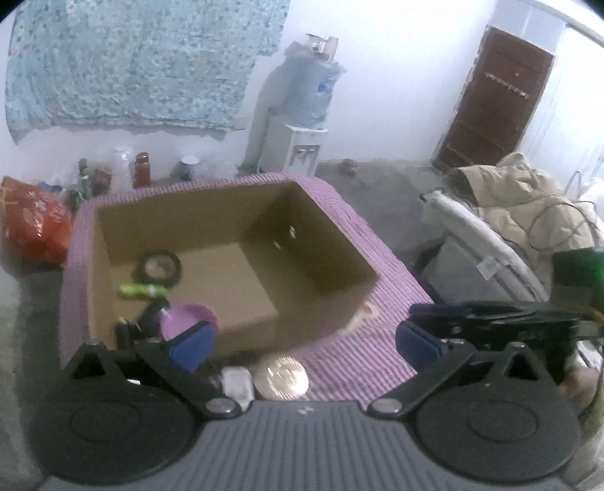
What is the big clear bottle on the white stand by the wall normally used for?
It is normally used to hold and supply drinking water.
What distance separates the cardboard box near (x=340, y=242) from the camera, in mm? A rough figure will do.
385 mm.
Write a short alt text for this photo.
Gripper over a table with a cardboard box
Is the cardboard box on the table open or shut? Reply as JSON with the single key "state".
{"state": "open"}
